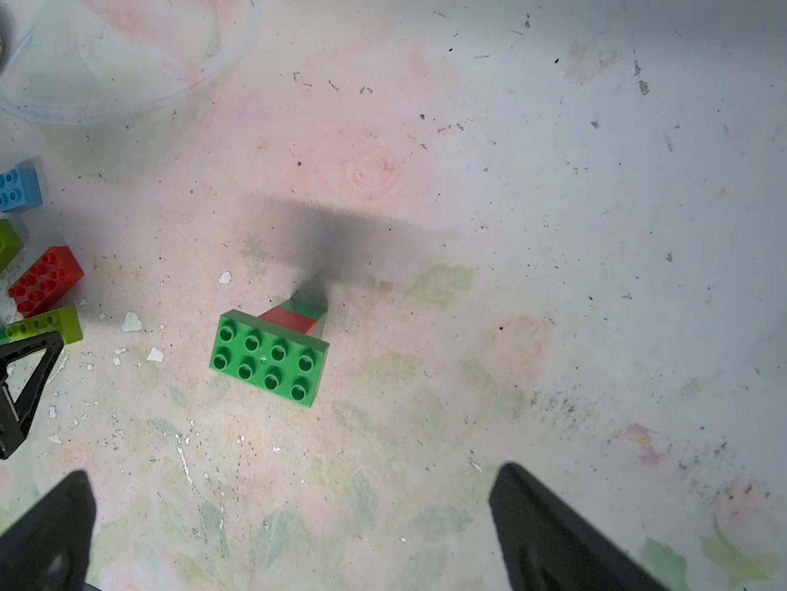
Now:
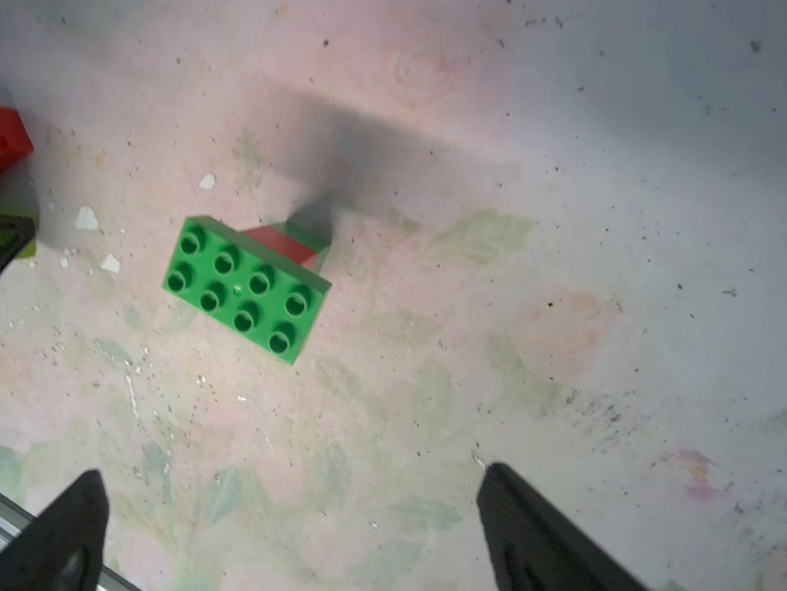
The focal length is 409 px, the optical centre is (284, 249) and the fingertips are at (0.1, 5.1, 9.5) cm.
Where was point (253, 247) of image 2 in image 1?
[269, 327]
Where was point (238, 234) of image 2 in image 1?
[258, 319]
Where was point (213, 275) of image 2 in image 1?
[245, 352]
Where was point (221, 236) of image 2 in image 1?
[246, 324]
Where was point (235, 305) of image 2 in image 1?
[263, 371]
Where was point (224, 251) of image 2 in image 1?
[251, 334]
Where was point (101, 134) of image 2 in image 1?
[137, 254]
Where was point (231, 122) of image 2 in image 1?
[237, 230]
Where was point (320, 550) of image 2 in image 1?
[362, 572]
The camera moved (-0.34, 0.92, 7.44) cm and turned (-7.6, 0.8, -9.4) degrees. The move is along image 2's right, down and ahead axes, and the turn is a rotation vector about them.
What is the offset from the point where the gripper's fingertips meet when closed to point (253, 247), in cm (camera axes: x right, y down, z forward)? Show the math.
Same point in image 1: (269, 327)
Lens distortion: small, but non-square pixels can throw off triangulation
Estimated depth: about 16.5 cm
Right of the camera = (x - centre x) * depth / focal length = (253 - 284) * 16.5 / 409 = -1.3 cm
Down from the camera = (y - centre y) * depth / focal length = (247 - 249) * 16.5 / 409 = -0.1 cm
Offset = (right, down, depth) - fingertips = (-1.3, -0.1, 16.5) - (0.1, 5.1, 9.5) = (-1.4, -5.2, 7.0) cm
Between the fingers? no
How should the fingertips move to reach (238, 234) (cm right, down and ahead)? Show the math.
Same point in image 1: (258, 319)
Lens distortion: small, but non-square pixels can throw off triangulation
Estimated depth: about 17.0 cm
Right of the camera = (x - centre x) * depth / focal length = (238 - 284) * 17.0 / 409 = -1.9 cm
Down from the camera = (y - centre y) * depth / focal length = (234 - 249) * 17.0 / 409 = -0.6 cm
Offset = (right, down, depth) - fingertips = (-1.9, -0.6, 17.0) - (0.1, 5.1, 9.5) = (-2.0, -5.7, 7.5) cm
Between the fingers? no
